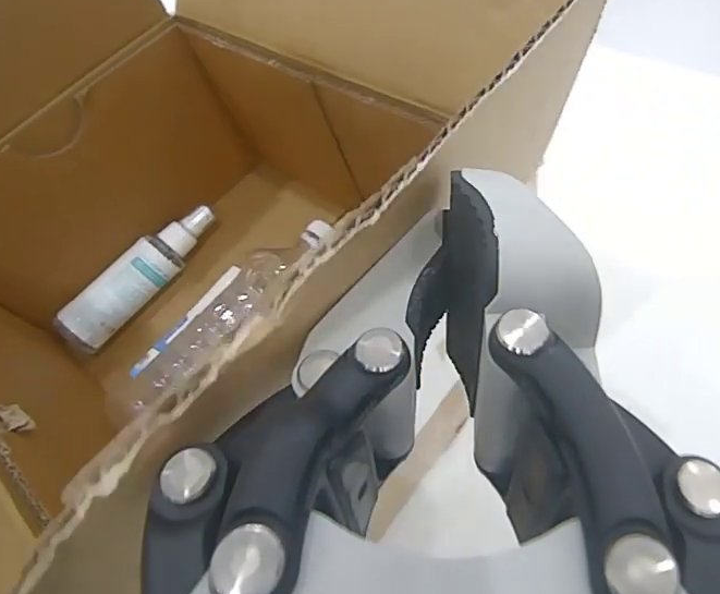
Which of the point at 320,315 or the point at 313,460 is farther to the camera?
the point at 320,315

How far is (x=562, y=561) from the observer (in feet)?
0.204

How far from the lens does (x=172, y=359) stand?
1.156ft

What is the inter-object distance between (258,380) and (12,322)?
37.9 centimetres

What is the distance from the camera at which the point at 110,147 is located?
40.4cm

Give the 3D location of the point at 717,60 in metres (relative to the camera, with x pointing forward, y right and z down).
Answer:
(1.150, 0.912, -0.600)

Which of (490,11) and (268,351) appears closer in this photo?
(268,351)

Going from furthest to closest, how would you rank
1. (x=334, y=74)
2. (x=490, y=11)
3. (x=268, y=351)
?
(x=334, y=74), (x=490, y=11), (x=268, y=351)

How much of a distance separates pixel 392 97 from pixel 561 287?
21.1cm

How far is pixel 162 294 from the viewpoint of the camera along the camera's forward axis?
0.464 metres

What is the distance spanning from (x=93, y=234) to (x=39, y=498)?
0.814ft

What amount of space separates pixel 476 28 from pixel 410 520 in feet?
0.920

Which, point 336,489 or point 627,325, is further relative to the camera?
point 627,325

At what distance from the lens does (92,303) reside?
1.414 ft

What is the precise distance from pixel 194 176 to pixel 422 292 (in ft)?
1.340

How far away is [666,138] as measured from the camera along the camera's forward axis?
0.392 m

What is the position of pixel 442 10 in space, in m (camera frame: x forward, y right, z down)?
(0.235, 0.035, -0.137)

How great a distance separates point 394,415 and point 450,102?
7.91 inches

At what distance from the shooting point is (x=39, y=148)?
0.374 meters

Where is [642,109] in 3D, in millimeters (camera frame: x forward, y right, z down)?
(412, 242, -161)

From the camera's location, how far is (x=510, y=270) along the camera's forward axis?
93 mm

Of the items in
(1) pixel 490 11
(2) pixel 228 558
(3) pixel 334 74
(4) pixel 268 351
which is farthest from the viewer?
(3) pixel 334 74

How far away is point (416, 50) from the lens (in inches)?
9.95
